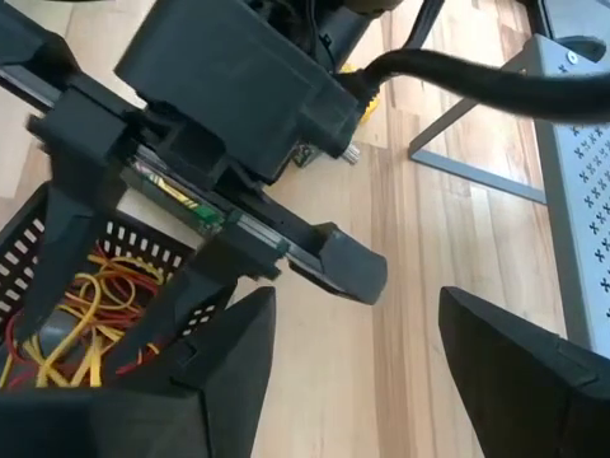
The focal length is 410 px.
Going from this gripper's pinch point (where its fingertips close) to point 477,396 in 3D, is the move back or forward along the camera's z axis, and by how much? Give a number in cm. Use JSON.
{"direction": "back", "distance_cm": 2.5}

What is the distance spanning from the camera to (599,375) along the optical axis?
0.059m

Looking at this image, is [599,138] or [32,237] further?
[599,138]

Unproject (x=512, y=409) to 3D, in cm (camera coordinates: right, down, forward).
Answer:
(3.7, 3.2, 7.1)

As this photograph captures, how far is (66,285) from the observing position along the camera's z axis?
0.529ft

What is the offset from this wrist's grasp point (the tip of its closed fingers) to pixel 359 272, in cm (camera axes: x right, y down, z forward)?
(0.6, -0.1, 6.1)

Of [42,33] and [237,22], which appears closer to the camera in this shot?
[237,22]

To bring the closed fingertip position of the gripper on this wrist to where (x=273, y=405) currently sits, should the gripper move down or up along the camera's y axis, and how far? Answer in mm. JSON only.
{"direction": "down", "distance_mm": 100}

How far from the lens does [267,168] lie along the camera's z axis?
0.118 metres

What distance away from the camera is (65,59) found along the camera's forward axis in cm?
14.7

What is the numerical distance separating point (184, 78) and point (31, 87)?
0.228 feet

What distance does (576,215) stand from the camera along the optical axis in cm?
21.5

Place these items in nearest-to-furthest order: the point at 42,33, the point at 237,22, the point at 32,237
1. the point at 237,22
2. the point at 42,33
3. the point at 32,237

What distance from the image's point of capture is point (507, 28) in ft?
1.788

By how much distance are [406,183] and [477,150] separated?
11.6cm

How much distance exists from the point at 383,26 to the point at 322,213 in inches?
9.74

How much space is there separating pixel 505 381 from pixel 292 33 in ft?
0.472

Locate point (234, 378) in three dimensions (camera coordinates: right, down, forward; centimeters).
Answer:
(-1.2, 2.6, 7.3)

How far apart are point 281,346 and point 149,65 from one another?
0.226m

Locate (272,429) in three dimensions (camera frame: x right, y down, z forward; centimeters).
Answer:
(-2.1, 13.4, 27.3)

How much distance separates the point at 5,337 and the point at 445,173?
1.233 ft

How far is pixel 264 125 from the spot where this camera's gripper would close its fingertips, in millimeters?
56

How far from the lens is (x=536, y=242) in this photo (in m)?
0.427

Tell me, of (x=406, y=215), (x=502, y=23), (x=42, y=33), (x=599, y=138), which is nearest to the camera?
(x=42, y=33)

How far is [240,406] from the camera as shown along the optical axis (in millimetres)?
77

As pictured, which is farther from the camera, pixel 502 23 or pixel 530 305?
pixel 502 23

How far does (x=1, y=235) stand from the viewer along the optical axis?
0.684ft
